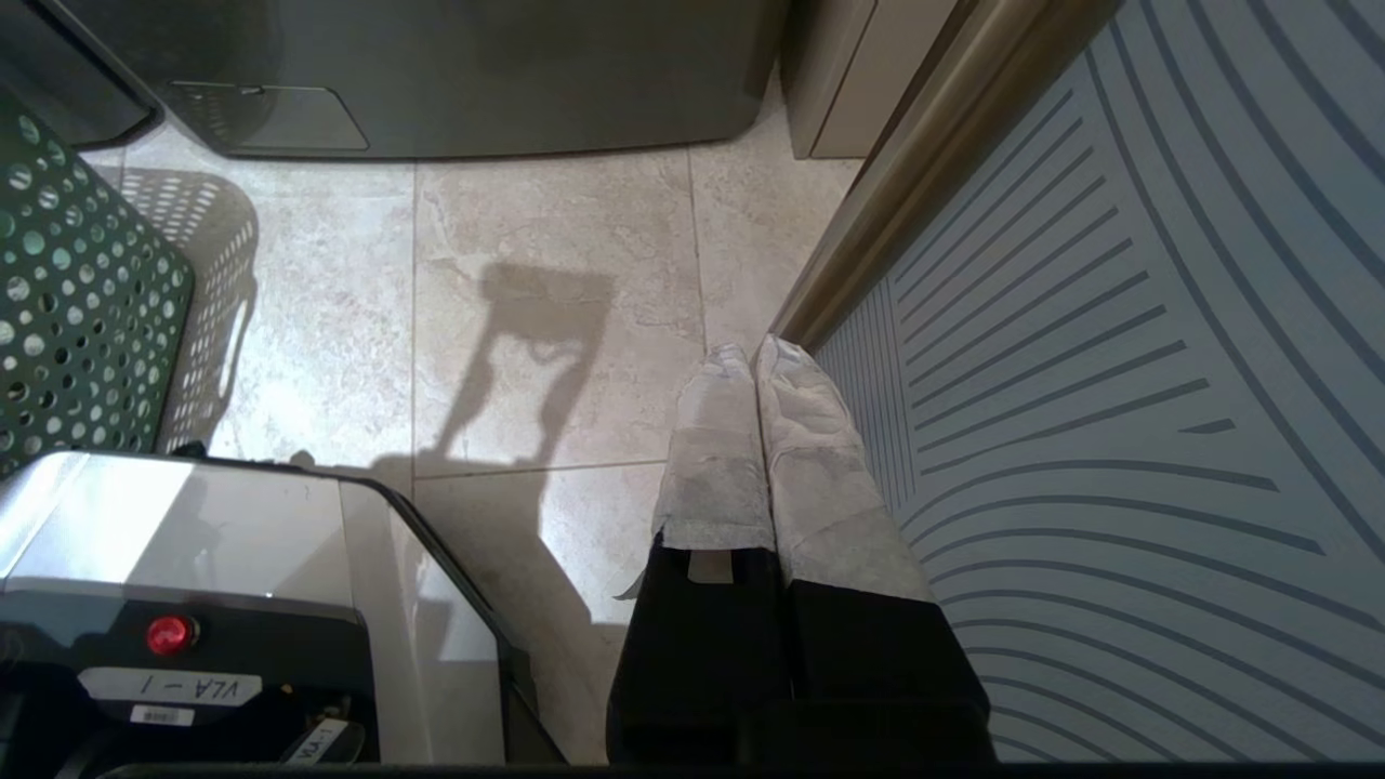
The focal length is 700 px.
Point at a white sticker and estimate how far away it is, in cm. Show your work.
Location: (152, 685)
Endpoints: (80, 681), (258, 691)
Apparent size = √((258 - 80)² + (691 - 681)²) = 178 px
Physical size ≈ 11.3 cm
Depth = focal length × physical size / apparent size = 700 × 11.3 / 178 = 44.4 cm
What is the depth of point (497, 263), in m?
0.80
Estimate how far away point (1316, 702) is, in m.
0.15
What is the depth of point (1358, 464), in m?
0.14
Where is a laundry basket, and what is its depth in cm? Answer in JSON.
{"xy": [93, 272], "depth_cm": 60.1}
